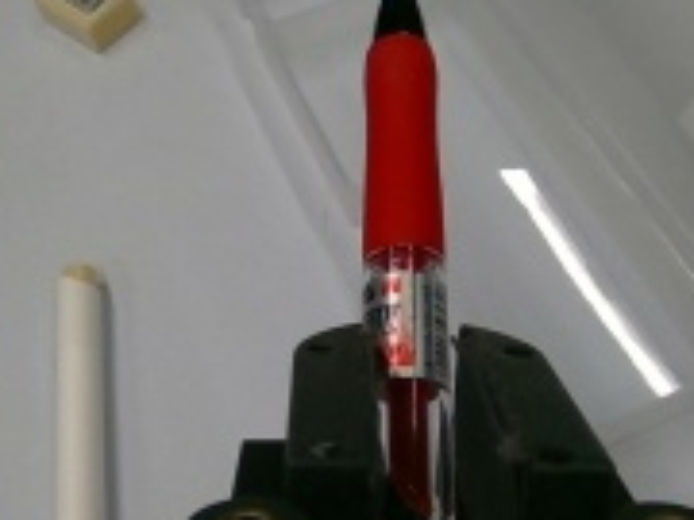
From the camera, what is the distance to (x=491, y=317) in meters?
0.236

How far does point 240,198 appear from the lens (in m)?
0.267

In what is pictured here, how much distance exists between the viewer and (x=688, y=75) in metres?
0.220

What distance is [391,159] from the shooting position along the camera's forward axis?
0.330 ft

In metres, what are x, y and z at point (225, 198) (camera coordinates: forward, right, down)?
(0.268, -0.039, -0.019)

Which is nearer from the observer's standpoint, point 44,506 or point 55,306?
point 44,506

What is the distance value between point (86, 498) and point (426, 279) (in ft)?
0.500

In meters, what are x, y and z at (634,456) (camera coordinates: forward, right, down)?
(0.211, 0.073, 0.050)

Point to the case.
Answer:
(587, 117)

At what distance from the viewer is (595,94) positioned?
25.2 cm

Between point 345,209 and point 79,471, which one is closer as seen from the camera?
point 79,471

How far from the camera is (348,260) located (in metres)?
0.251

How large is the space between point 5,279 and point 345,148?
0.114 m

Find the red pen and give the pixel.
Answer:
(399, 159)

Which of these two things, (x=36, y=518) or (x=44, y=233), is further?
(x=44, y=233)

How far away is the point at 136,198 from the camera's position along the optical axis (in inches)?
10.68

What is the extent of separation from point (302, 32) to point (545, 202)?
11.1 cm

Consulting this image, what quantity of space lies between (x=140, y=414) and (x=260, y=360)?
0.119 feet

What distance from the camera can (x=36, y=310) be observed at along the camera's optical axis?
9.88 inches
